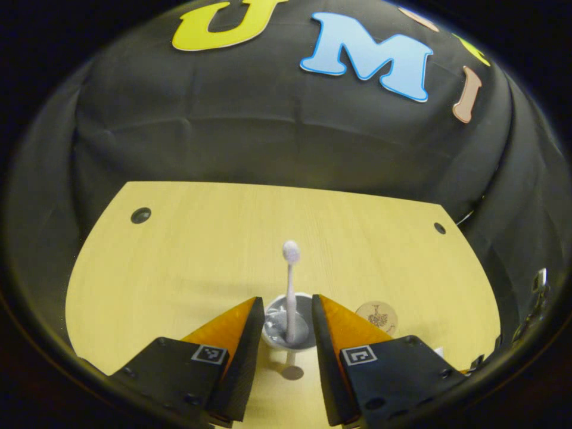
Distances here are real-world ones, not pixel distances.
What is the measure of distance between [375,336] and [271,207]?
16.23 inches

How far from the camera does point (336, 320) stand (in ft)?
0.344

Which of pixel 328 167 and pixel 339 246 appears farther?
pixel 328 167

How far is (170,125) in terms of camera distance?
45.4cm

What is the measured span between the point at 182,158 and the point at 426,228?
33.10 inches

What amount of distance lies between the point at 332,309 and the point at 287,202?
0.391m

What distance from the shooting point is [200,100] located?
16.16 inches

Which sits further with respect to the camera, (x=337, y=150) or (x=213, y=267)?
(x=337, y=150)

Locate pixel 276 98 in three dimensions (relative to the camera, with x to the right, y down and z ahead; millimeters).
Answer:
(-25, -354, 425)

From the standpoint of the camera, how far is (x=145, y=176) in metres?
0.573

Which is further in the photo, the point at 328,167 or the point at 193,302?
the point at 328,167

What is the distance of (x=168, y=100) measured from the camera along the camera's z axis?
15.39 inches

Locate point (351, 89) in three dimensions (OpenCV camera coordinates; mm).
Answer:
(179, -391, 395)

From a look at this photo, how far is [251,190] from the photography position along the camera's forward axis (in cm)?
51.3

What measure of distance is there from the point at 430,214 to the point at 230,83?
32.14 inches

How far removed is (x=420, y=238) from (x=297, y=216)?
1.224 ft

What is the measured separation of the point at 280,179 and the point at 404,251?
1.454ft

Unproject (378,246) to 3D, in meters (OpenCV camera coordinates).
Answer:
(0.220, 0.087, 0.409)

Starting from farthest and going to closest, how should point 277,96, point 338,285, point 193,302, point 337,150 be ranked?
point 337,150 > point 277,96 > point 338,285 > point 193,302

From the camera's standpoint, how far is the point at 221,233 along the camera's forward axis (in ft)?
1.251

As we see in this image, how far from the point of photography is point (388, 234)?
0.448 metres

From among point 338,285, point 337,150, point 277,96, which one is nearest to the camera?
point 338,285

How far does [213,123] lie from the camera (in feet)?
1.535
